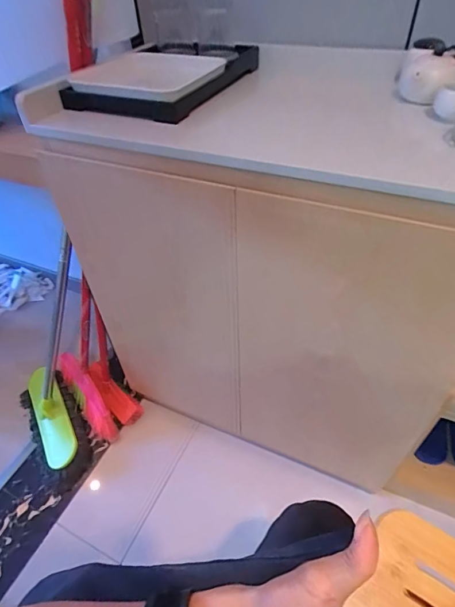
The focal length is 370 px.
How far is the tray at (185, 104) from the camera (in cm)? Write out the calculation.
Edge pixels: (60, 97), (258, 47)
Real size ≈ 35.6 cm
Size in pixels = √((258 − 60)² + (97 − 47)²) = 204 px
Distance from the camera = focal length × real size / size in pixels = 370 × 35.6 / 204 = 64.6 cm
